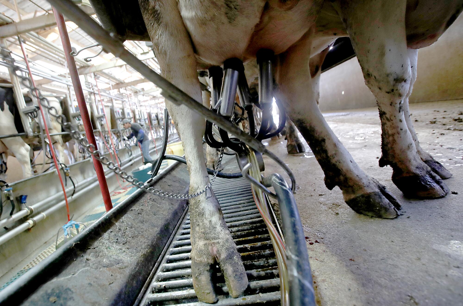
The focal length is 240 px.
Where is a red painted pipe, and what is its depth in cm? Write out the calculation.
Pixel: (82, 106)
Edge pixels: (54, 9), (109, 209)
Apparent size = √((109 − 54)² + (209 − 9)²) = 207 px
Actual size ≈ 80.3 cm
Depth = focal length × actual size / apparent size = 240 × 80.3 / 207 = 93.1 cm
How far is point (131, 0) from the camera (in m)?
0.826
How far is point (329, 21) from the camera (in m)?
0.835
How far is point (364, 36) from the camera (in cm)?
67.6
